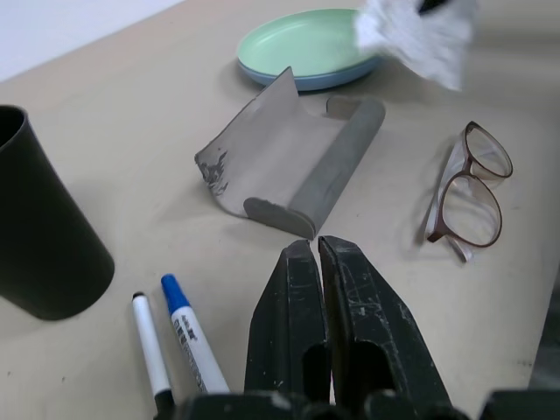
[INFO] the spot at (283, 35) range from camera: 0.448 metres
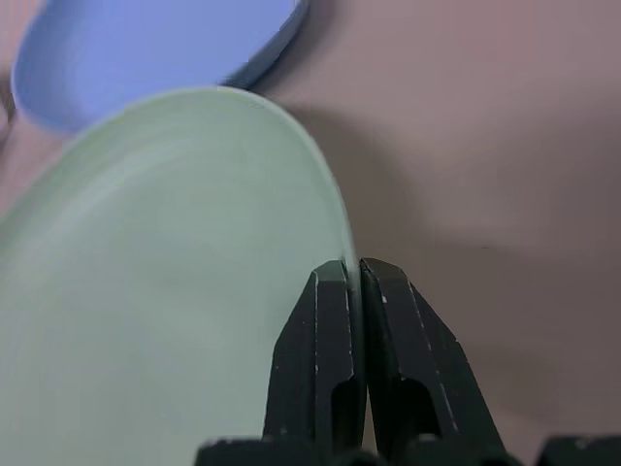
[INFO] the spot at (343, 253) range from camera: 0.094 metres
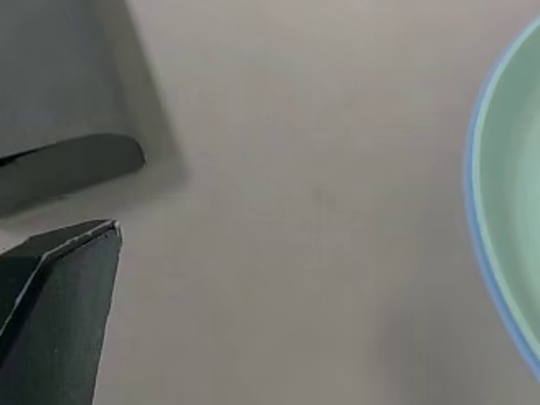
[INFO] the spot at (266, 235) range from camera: 0.171 metres
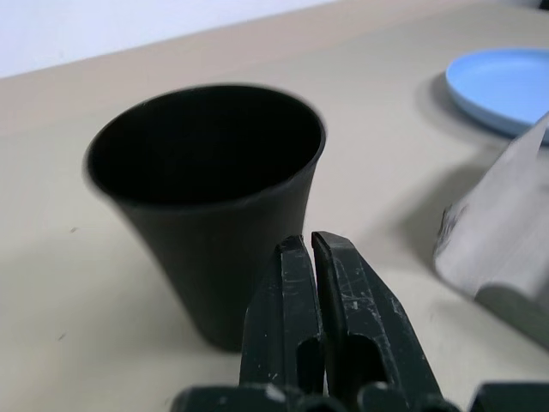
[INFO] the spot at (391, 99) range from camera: 0.335 metres
